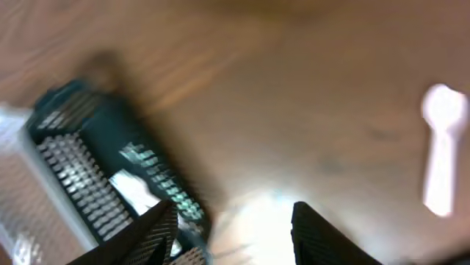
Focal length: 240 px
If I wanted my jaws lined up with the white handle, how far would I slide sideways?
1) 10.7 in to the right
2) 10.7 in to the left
1
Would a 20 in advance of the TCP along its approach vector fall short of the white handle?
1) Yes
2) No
2
